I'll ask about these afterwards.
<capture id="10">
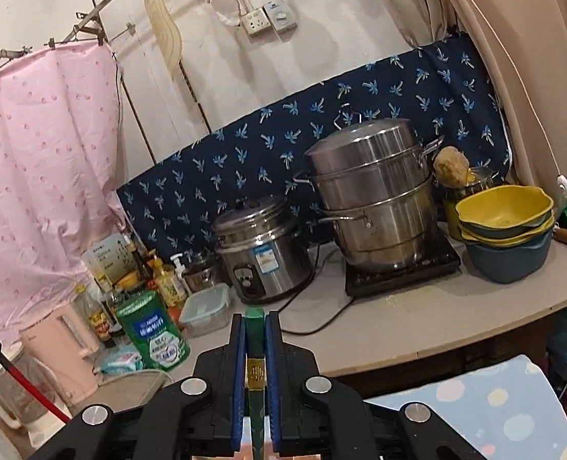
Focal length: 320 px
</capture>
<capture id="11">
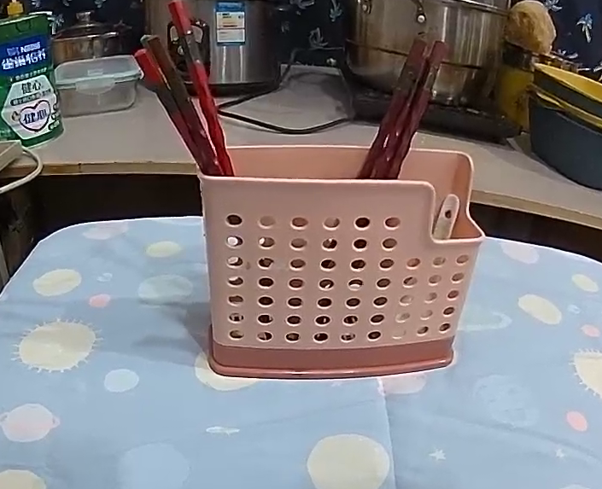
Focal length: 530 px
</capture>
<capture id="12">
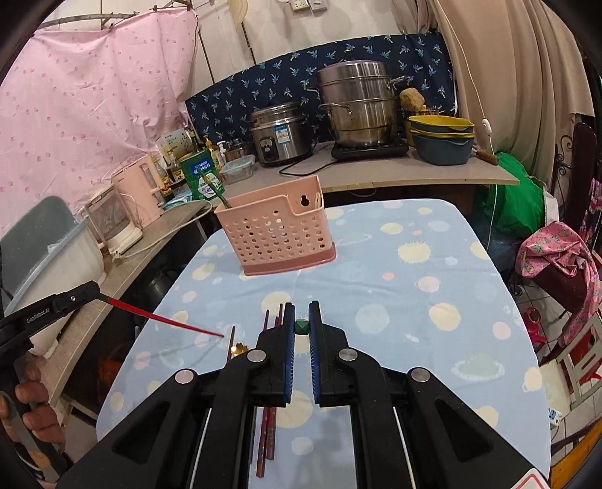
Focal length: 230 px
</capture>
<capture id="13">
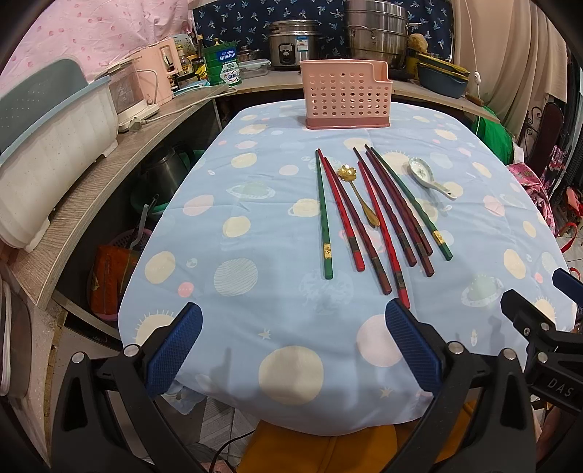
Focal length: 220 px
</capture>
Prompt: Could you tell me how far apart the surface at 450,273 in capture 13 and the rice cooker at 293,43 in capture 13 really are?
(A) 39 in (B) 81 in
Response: (A)

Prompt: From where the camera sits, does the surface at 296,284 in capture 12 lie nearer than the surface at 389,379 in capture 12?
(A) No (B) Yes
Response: (A)

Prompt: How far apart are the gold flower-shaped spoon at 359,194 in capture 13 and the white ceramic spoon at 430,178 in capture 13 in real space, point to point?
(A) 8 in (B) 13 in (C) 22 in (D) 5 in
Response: (D)

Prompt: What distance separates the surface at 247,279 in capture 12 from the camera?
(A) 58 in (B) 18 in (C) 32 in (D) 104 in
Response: (B)

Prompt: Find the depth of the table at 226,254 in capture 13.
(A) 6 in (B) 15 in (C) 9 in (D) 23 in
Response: (C)

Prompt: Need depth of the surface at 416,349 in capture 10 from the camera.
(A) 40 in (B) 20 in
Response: (B)

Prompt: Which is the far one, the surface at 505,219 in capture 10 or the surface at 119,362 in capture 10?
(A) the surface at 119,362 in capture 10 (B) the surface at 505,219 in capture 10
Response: (A)

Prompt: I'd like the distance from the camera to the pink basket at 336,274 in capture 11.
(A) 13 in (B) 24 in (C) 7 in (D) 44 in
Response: (A)

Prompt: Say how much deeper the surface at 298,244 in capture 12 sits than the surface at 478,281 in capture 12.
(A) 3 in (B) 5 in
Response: (B)

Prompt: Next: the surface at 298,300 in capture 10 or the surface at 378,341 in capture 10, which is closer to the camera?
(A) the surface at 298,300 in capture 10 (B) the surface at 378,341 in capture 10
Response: (B)

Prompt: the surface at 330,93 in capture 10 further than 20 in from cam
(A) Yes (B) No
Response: (A)

